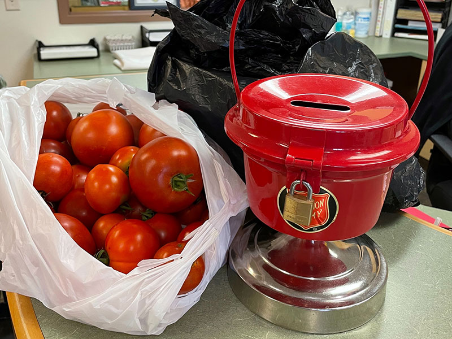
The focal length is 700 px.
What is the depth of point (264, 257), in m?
0.921
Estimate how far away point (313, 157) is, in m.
0.771
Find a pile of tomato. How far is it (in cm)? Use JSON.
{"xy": [120, 186], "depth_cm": 94.6}
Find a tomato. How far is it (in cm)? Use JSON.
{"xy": [166, 175], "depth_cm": 92.8}
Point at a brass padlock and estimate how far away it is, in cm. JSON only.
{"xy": [299, 205], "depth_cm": 79.3}
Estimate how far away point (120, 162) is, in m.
0.984
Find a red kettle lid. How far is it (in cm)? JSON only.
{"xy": [323, 121], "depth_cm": 78.5}
